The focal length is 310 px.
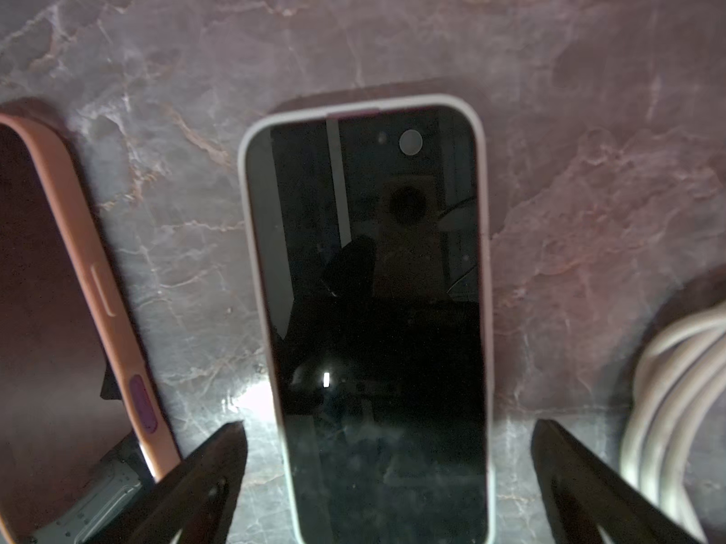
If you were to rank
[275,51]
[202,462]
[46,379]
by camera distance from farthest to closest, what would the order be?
[46,379] → [275,51] → [202,462]

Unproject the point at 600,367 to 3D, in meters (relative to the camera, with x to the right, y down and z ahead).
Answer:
(0.085, 0.032, 0.104)

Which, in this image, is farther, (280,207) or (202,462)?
(280,207)

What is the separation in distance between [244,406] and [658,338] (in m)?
0.149

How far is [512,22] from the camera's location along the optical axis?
89 mm

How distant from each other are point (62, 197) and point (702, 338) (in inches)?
8.22

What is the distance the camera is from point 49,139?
107mm

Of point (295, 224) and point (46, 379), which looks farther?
point (46, 379)

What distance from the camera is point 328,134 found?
0.314 ft

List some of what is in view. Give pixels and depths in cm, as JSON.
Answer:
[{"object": "white-cased phone", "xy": [369, 283], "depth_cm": 10.2}]

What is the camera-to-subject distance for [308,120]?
3.78 inches

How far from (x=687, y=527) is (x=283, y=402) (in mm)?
139

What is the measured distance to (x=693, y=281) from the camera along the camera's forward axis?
9.5 centimetres

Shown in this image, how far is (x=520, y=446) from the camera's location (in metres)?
0.112

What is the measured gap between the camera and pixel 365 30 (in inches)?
3.73

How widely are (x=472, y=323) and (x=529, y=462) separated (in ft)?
0.194

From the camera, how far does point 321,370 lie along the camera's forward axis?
0.361ft

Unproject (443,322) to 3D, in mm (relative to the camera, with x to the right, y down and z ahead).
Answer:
(27, 16, 102)
